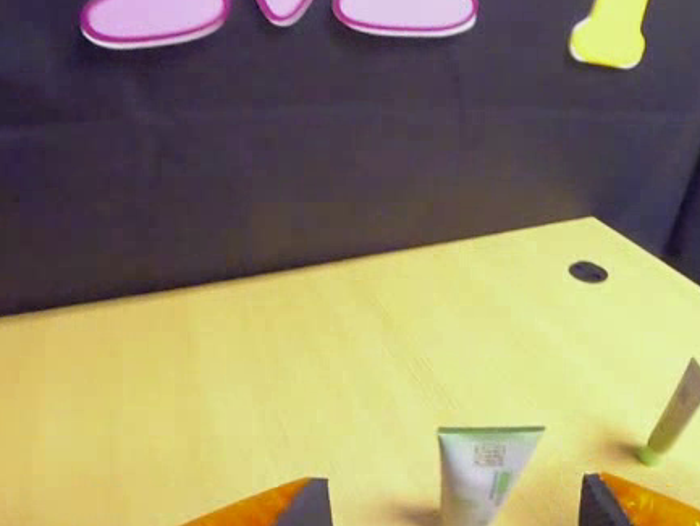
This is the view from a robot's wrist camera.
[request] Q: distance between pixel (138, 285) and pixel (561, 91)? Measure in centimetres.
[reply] 56.9 centimeters
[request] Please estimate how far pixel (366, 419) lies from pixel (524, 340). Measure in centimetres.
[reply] 21.9 centimeters
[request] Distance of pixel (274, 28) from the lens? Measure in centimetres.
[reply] 42.1 centimeters
